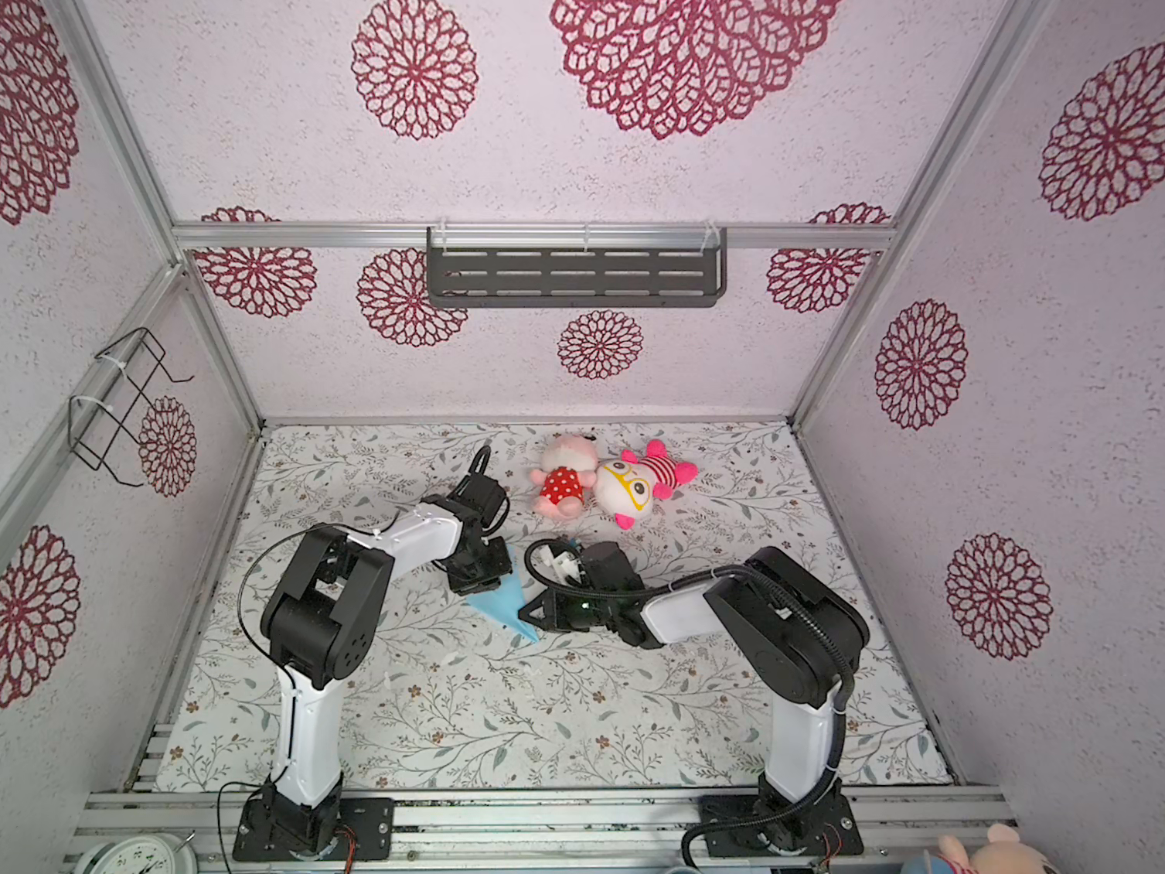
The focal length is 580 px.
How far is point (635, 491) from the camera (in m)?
1.025
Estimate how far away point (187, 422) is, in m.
1.034
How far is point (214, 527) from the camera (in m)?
1.127
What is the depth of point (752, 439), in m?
1.214
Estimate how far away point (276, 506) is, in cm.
109.9
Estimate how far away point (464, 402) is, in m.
1.259
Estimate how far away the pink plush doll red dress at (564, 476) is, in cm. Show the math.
Actual size ≈ 10.6 cm
Edges: (540, 464), (589, 489)
Apparent size = √((589 - 540)² + (489 - 464)²) = 55 px
Distance = focal length × actual size / apparent size = 580 × 10.6 / 55 = 111.8 cm
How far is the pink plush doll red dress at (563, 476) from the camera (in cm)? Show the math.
Actual size ≈ 17.5 cm
Edges: (543, 516), (583, 436)
Apparent size = √((583 - 543)² + (516 - 436)²) = 89 px
Distance = focal length × actual size / apparent size = 580 × 17.5 / 89 = 114.0 cm
